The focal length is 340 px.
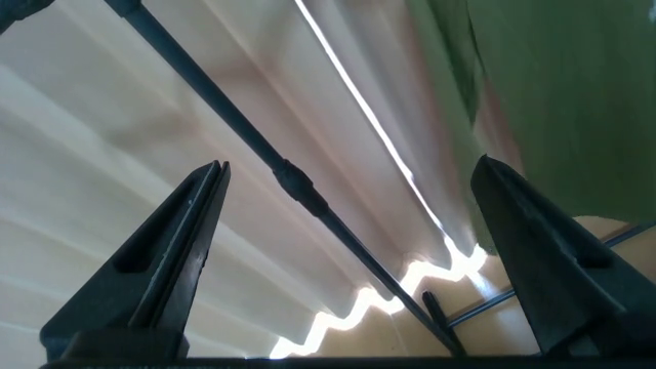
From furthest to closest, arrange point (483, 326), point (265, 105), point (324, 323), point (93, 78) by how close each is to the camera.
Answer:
point (324, 323) > point (483, 326) > point (265, 105) > point (93, 78)

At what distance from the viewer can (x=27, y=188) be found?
587mm

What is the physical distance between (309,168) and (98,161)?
0.388 m

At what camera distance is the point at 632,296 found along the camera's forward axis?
7.6cm

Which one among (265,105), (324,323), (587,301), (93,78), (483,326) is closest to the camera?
(587,301)

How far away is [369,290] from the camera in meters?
1.132

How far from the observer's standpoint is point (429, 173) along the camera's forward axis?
77.2 centimetres

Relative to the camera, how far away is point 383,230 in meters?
0.954

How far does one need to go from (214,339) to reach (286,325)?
229 millimetres

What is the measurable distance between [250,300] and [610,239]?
0.990m

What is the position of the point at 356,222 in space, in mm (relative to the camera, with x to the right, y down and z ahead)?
(85, 103, 873)

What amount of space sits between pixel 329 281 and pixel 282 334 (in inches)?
10.43

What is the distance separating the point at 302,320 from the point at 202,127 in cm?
78.3

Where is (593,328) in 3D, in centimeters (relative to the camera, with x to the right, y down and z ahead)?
(6.4, 3.4, 7.7)

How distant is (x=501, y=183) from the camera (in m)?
0.114

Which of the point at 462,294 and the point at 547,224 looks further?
the point at 462,294

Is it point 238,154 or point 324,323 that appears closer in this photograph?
point 238,154

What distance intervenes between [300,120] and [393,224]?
0.419m

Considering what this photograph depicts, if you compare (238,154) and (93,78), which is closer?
(93,78)

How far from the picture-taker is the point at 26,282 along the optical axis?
70.2 centimetres

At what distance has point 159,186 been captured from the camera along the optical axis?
2.068 feet

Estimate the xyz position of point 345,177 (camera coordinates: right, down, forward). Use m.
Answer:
(0.053, -0.013, 0.790)

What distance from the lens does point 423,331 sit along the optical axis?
3.274ft
